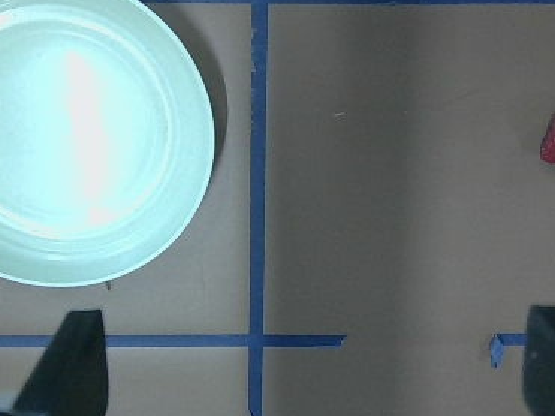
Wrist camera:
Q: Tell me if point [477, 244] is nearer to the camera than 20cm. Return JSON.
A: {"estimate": false}
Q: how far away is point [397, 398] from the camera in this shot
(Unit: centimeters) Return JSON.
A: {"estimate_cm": 52.2}
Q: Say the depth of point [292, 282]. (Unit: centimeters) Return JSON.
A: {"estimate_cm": 48.4}
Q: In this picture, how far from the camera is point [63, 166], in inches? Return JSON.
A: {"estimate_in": 17.4}
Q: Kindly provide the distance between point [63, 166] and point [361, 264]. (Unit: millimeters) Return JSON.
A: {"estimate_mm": 207}
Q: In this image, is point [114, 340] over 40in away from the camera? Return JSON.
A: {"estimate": false}
